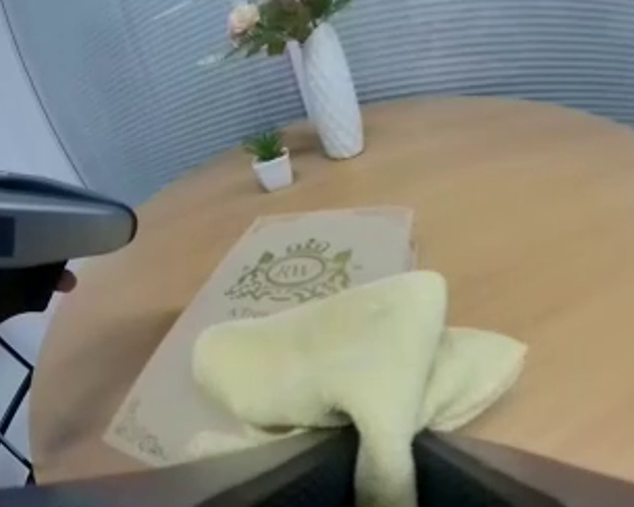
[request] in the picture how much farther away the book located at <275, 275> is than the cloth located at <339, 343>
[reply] 0.110 metres
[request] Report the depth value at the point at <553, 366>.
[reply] 0.141 metres
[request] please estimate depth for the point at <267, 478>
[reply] 0.066 metres
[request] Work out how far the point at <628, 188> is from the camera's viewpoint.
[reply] 0.238 metres
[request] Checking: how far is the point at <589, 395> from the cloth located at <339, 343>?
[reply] 0.145 metres
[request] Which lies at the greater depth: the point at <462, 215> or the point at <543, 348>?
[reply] the point at <462, 215>
